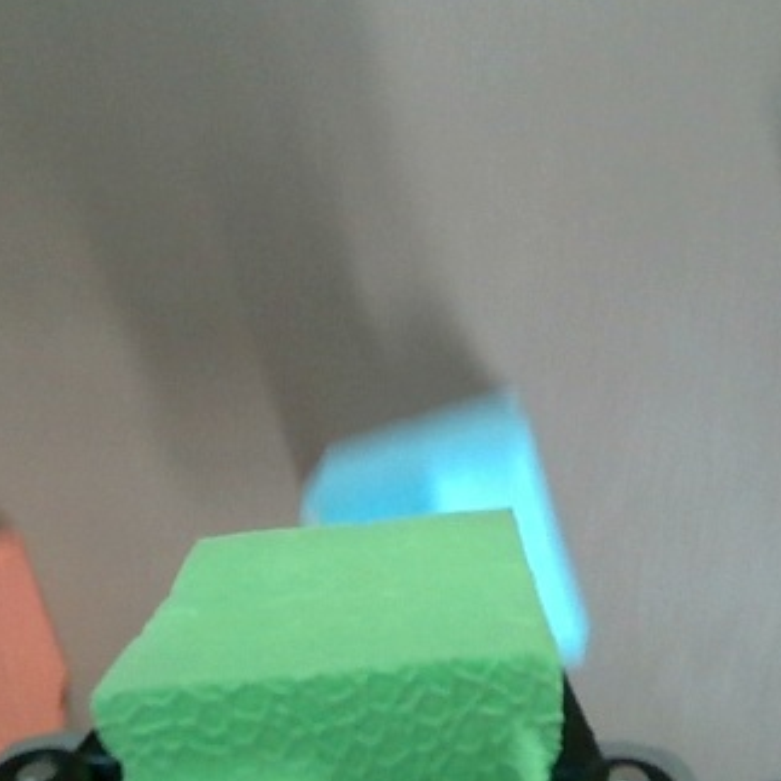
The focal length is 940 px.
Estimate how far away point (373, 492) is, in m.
0.233
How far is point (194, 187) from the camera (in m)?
0.287
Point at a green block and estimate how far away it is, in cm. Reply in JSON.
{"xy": [327, 719], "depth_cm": 11.0}
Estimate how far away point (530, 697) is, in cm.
11.1
